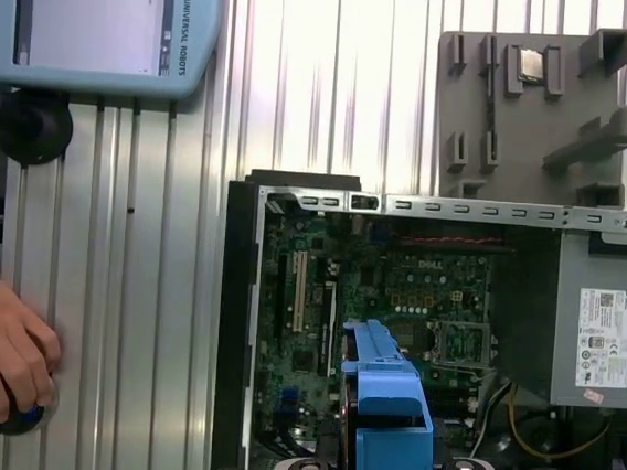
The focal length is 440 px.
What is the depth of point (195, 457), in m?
0.49
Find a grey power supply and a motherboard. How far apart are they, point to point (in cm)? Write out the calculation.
Grey power supply: at (601, 331), depth: about 34.5 cm
Motherboard: at (374, 298), depth: about 48.2 cm
Difference across the image: about 17.4 cm
Depth difference = 48.2 - 34.5 = 13.7 cm
Total distance = sqrt(difference across the image^2 + depth difference^2) = sqrt(17.4^2 + 13.7^2) = 22.1 cm
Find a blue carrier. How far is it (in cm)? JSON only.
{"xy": [386, 430], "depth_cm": 12.3}
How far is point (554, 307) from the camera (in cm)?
34.8
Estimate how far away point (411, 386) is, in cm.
12.8
